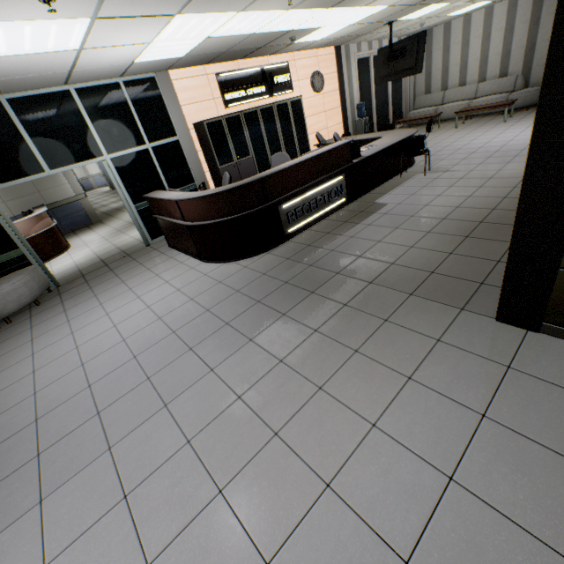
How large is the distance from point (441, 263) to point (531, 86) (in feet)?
37.5

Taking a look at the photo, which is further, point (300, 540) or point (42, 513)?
point (42, 513)

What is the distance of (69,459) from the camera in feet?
7.64

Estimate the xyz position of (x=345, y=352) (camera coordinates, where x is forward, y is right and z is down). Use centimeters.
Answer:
(260, 59, 65)

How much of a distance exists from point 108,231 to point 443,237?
9661 mm

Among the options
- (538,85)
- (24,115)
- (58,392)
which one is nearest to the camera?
(58,392)

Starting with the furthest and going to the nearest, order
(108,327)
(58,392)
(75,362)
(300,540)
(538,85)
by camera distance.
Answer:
(538,85)
(108,327)
(75,362)
(58,392)
(300,540)

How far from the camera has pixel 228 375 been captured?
2.69 m

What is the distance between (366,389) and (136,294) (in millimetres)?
4006

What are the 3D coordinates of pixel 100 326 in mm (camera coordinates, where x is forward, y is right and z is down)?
(4074, -2616, 643)

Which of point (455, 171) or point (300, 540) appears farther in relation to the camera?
point (455, 171)

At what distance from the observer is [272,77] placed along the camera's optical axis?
775cm

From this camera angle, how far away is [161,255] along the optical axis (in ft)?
19.9

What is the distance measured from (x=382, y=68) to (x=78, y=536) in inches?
424

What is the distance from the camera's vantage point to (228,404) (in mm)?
2420

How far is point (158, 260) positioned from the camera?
5.85 metres

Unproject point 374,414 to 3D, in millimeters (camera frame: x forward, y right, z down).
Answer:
(2045, 668, 962)

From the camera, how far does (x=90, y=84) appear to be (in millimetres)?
5430

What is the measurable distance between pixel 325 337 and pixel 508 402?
145 centimetres

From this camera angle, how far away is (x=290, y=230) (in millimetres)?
5055

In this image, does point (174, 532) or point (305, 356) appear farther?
point (305, 356)

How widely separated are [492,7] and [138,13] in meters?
12.5

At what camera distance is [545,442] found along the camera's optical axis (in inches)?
65.4
